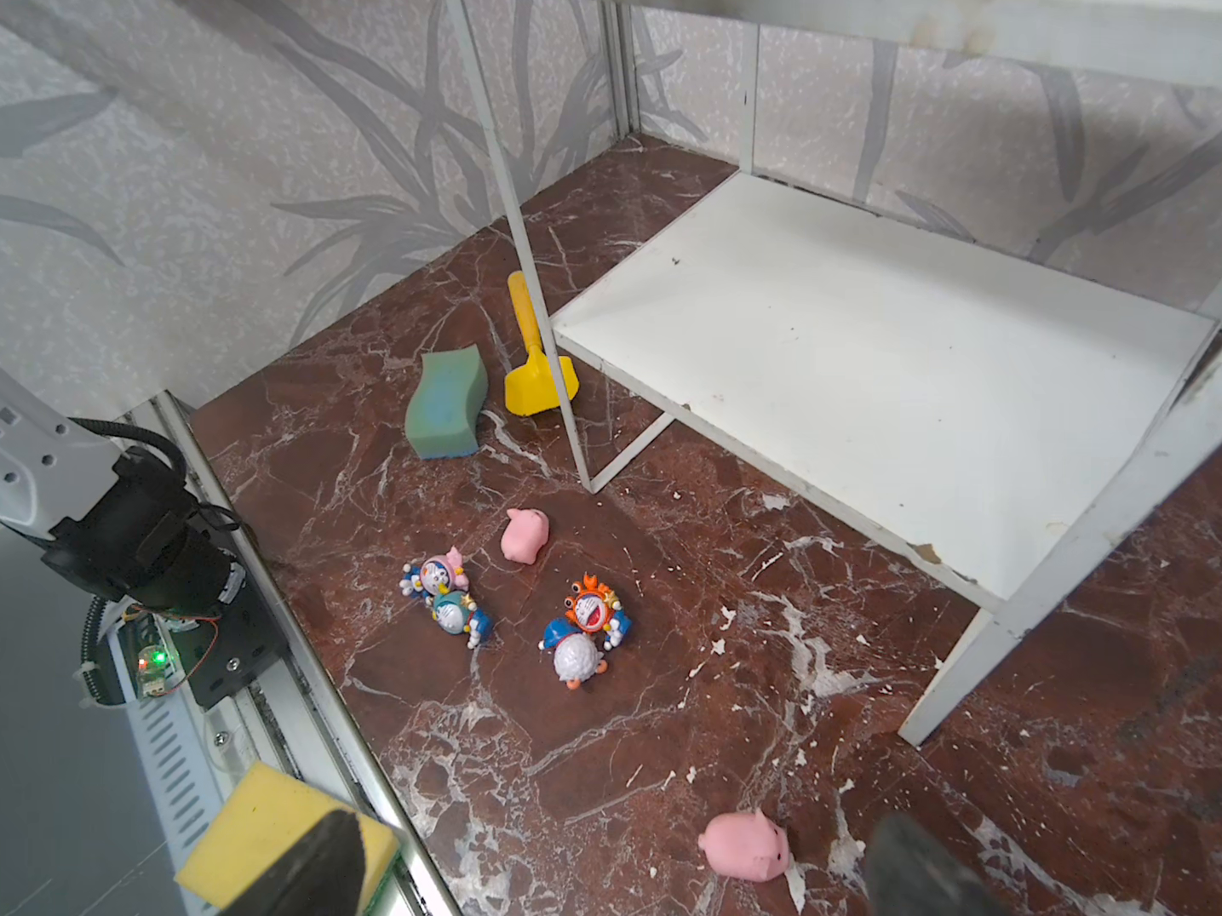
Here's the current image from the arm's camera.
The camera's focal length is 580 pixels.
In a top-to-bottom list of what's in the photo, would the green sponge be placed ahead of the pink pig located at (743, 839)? Yes.
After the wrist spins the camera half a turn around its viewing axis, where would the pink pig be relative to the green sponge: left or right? Left.
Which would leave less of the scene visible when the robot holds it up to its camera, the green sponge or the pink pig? The green sponge.
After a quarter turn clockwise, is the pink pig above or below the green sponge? Below.
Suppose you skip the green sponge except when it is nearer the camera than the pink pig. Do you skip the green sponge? Yes.
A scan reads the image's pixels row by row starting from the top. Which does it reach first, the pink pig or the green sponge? The green sponge.
